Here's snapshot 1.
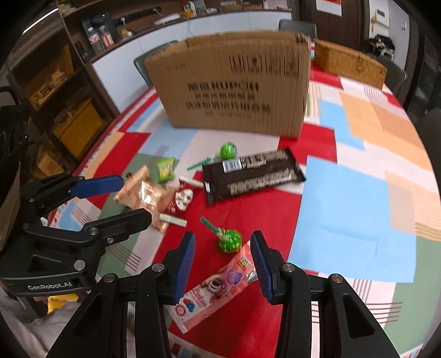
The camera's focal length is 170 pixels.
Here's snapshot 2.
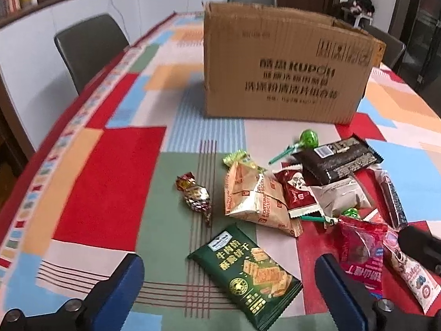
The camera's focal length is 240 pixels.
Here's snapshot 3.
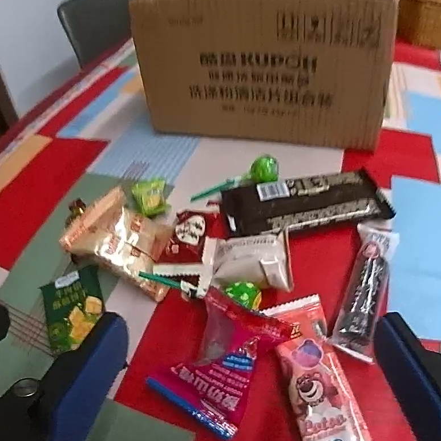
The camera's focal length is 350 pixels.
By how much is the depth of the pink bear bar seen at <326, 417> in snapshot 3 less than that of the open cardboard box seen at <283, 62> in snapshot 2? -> 0.102 m
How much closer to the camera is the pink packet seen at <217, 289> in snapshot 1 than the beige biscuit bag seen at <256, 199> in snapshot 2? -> 0.046 m
